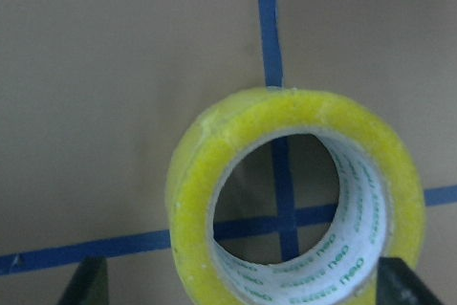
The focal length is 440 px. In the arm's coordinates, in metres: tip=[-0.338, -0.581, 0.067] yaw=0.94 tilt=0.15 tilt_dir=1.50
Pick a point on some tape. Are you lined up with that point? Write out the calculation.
Tape: pixel (319, 293)
Where the gripper would land: (211, 214)
Offset right in the image ≈ 0.047 m
Offset up in the image ≈ -0.032 m
Image right, in the arm's axes = (cos(yaw), sin(yaw)) = (cos(0.94), sin(0.94)) = (0.590, 0.808)
Image up, in the arm's axes = (-sin(yaw), cos(yaw)) = (-0.808, 0.590)
Move = offset right × image right + offset up × image up = 0.047 × (0.590, 0.808) + (-0.032) × (-0.808, 0.590) = (0.054, 0.019) m
Target = tip + move = (-0.338, -0.581) + (0.054, 0.019) = (-0.284, -0.562) m
Length of the move = √(0.054² + 0.019²) = 0.057 m
Lined up (within 0.02 m)? 0.057 ≥ 0.02, so no
